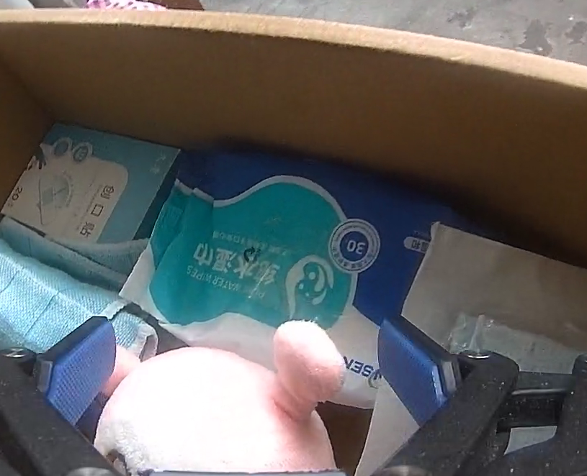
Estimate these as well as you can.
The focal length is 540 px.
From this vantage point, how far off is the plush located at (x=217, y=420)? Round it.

14 cm

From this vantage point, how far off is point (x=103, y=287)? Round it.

24 cm

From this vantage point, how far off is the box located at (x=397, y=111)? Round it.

17 cm

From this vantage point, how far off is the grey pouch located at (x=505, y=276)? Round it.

19 cm

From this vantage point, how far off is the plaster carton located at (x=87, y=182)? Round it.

28 cm

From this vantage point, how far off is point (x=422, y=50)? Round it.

14 cm

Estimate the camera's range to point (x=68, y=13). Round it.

20 cm

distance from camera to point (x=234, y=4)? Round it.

105 cm

